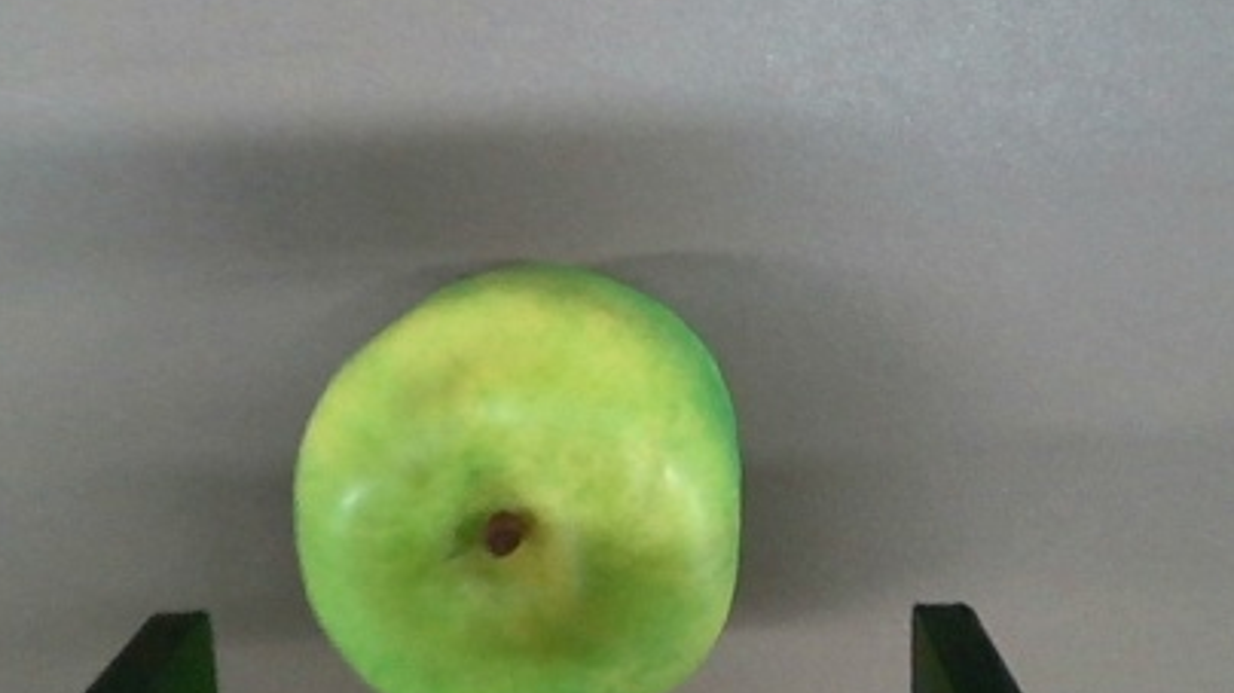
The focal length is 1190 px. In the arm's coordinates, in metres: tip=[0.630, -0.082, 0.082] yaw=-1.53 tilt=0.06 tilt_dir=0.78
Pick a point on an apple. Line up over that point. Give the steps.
Apple: pixel (520, 502)
Going straight down, the gripper lands at: (579, 562)
Error right in the image ≈ -0.010 m
Error up in the image ≈ 0.009 m
Image right, in the arm's axes = (cos(yaw), sin(yaw)) = (cos(-1.53), sin(-1.53)) = (0.041, -0.999)
Image up, in the arm's axes = (-sin(yaw), cos(yaw)) = (0.999, 0.041)
Move = error right · image right + error up · image up = -0.010 · (0.041, -0.999) + 0.009 · (0.999, 0.041) = (0.009, 0.010) m
Goal = tip + move = (0.630, -0.082) + (0.009, 0.010) = (0.639, -0.072) m
Distance to move = √(0.009² + 0.010²) = 0.013 m
Already lined up (within 0.02 m)? 0.013 < 0.02, so yes
